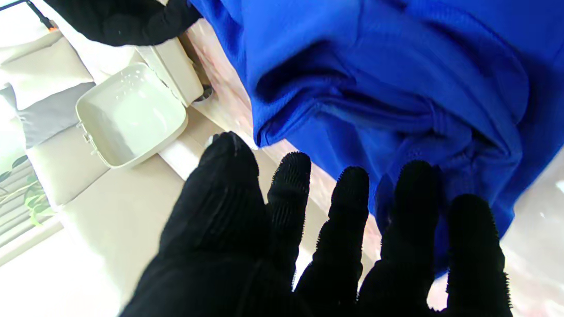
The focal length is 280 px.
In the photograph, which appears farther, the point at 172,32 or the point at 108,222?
the point at 108,222

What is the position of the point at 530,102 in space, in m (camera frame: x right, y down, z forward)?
(0.106, -0.024, 0.113)

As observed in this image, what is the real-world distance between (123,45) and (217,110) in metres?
0.34

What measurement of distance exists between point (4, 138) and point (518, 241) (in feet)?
3.22

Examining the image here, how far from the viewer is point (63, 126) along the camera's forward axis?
0.69m

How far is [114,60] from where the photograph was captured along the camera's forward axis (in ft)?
2.44

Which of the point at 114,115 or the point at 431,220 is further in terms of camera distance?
the point at 114,115

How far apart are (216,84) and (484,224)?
1.592 feet

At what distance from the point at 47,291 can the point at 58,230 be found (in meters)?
0.11

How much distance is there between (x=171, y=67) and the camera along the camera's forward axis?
53.7cm

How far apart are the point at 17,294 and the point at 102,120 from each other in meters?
0.37

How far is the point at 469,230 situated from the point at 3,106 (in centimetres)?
103.3

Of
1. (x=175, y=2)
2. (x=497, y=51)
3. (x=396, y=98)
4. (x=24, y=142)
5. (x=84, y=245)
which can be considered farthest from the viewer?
(x=24, y=142)

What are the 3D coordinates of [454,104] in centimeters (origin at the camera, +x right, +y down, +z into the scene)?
(6.9, -2.2, 10.8)

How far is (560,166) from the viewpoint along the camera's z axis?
0.406ft

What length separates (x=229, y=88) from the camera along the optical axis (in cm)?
46.9

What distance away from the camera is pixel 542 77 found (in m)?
0.10

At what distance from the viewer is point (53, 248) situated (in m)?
0.55

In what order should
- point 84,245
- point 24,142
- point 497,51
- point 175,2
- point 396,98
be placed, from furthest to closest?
point 24,142, point 84,245, point 175,2, point 396,98, point 497,51

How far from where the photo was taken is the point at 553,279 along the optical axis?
16.6 centimetres

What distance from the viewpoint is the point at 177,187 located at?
0.59 meters

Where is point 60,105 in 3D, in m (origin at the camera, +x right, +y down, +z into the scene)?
(-0.548, -0.133, 0.730)

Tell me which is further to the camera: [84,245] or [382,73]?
[84,245]
